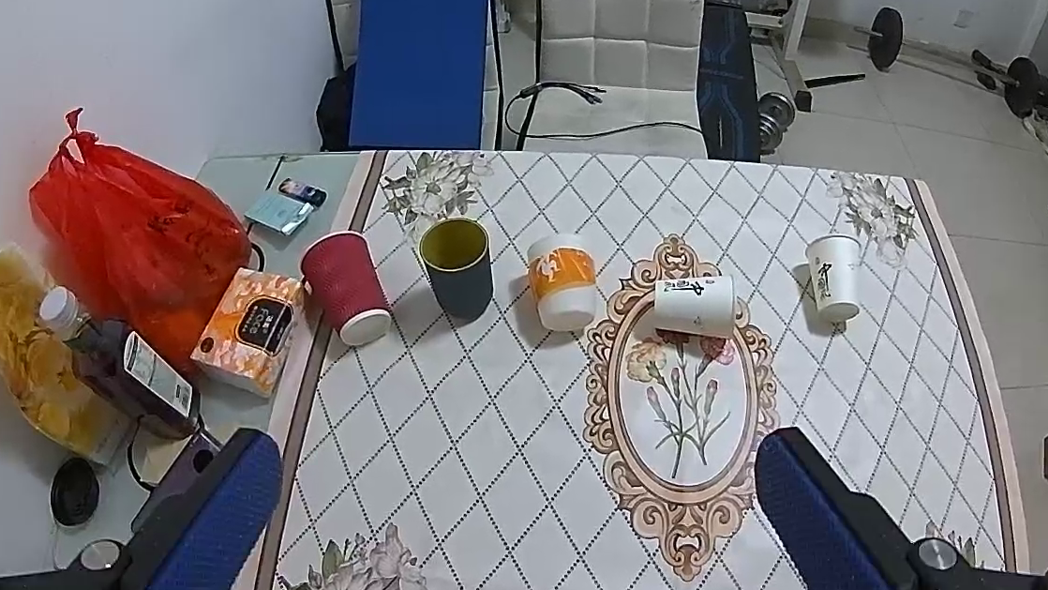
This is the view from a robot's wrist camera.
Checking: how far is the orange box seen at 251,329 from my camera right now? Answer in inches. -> 23.9 inches
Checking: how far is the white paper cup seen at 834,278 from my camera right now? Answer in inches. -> 23.9 inches
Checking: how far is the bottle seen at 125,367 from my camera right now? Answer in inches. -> 18.5 inches
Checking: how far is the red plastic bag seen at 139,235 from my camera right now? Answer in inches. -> 22.1 inches
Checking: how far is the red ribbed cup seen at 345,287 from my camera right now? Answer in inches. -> 24.4 inches
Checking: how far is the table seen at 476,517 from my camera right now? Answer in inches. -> 20.8 inches
